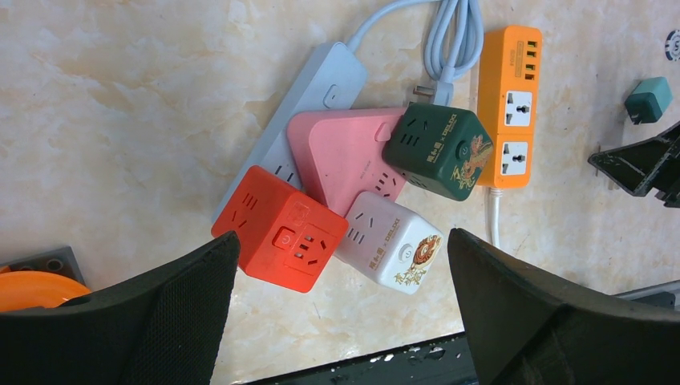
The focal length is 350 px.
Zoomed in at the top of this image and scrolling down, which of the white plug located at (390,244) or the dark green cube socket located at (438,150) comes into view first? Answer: The dark green cube socket
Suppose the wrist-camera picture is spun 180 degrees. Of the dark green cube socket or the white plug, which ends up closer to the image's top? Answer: The white plug
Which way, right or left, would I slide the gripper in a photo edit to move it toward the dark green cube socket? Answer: Right
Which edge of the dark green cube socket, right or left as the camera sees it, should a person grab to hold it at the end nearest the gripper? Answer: Left
